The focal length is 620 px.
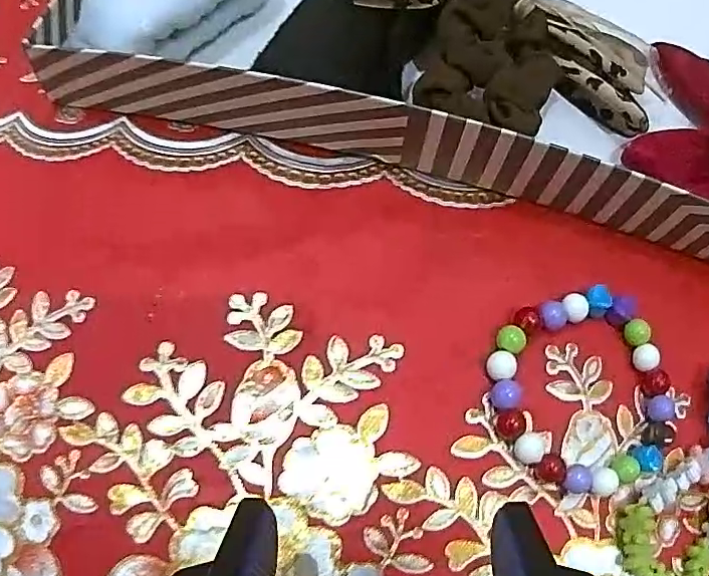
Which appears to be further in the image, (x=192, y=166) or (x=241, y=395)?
(x=192, y=166)

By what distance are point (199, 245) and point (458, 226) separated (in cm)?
8.9

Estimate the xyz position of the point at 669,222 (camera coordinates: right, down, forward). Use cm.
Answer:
(11.0, -2.6, 19.8)

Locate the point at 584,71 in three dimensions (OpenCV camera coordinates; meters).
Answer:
(0.091, -0.090, 0.229)

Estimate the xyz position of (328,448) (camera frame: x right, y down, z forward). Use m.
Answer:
(-0.008, 0.048, 0.181)

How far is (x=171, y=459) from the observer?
0.582ft

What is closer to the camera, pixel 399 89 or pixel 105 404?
pixel 105 404

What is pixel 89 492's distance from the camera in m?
0.172

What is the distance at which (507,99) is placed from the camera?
0.637 feet

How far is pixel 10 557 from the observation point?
0.161 metres

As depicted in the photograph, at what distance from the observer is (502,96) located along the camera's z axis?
7.67 inches

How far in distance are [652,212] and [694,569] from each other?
0.123 metres

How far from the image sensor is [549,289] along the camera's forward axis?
0.207m

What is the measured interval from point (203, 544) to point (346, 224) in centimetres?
11.5

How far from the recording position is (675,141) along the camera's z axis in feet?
0.719

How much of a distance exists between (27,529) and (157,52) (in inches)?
6.80

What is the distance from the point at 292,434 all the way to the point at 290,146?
10.5 cm

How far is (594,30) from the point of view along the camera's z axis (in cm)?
22.8

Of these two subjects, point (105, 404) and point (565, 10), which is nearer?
point (105, 404)

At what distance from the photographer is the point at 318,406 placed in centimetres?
18.6

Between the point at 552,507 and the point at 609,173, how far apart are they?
0.354 ft
